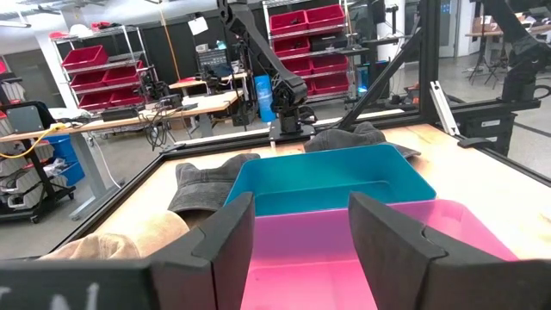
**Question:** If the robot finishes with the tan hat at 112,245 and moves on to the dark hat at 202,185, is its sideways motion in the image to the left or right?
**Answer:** right

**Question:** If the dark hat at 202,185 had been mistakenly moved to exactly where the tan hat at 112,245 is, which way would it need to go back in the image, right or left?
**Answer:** right

